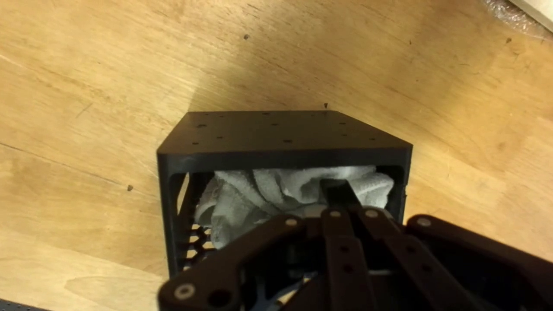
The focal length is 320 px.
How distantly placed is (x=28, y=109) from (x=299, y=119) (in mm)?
220

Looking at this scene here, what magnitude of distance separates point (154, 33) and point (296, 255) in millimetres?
221

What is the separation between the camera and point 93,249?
300 mm

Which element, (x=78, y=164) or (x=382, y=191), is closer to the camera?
(x=382, y=191)

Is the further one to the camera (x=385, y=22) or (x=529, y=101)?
(x=529, y=101)

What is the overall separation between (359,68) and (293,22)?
0.072m

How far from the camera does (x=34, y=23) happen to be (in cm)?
24.2

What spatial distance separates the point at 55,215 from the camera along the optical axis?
28.6 cm

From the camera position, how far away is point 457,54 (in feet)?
0.983

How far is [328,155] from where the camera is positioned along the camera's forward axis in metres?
0.163

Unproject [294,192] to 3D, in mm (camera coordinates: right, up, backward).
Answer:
(9, -19, -174)

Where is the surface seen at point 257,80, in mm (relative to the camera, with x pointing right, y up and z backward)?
(-18, 68, -279)

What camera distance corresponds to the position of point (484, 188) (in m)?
0.349

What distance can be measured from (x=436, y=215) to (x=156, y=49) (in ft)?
1.071

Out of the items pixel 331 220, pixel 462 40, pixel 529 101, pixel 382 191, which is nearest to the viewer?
pixel 331 220

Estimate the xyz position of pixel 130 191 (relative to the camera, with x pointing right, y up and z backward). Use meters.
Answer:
(-0.135, -0.032, -0.290)

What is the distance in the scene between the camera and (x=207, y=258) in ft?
0.324

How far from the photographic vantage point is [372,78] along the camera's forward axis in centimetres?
29.4

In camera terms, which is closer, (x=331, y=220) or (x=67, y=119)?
(x=331, y=220)

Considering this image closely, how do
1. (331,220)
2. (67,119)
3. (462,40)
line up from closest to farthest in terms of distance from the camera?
(331,220), (67,119), (462,40)

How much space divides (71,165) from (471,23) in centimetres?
38.2

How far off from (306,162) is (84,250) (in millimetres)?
255

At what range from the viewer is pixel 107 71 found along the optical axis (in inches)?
10.19
